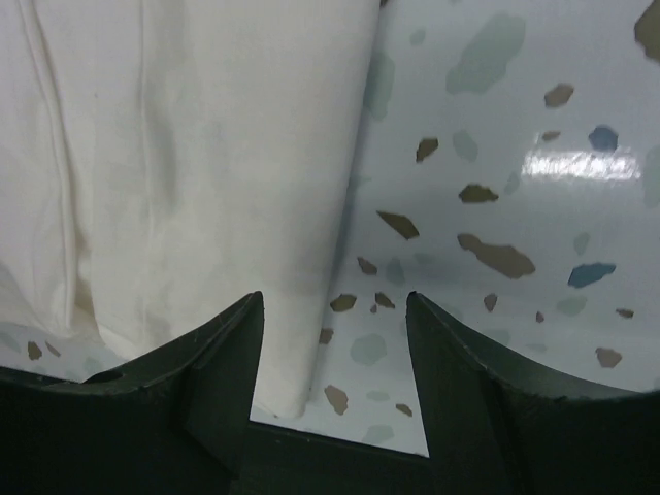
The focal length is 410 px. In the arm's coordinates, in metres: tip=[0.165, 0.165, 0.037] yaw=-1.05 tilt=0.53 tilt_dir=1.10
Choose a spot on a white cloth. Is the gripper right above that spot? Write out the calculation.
White cloth: at (177, 134)
Spot straight below the gripper: (356, 267)
Gap right in the picture ≈ -0.078 m
Gap up in the picture ≈ 0.054 m
Picture right, in the arm's axes = (cos(yaw), sin(yaw)) = (cos(-1.05), sin(-1.05)) = (0.498, -0.867)
Picture up, in the arm's axes = (-sin(yaw), cos(yaw)) = (0.867, 0.498)
Move = gap right × picture right + gap up × picture up = -0.078 × (0.498, -0.867) + 0.054 × (0.867, 0.498) = (0.008, 0.095) m
New position = tip + move = (0.165, 0.165) + (0.008, 0.095) = (0.173, 0.260) m
Distance to move = √(0.008² + 0.095²) = 0.095 m
Lined up (within 0.02 m)? 0.095 ≥ 0.02, so no
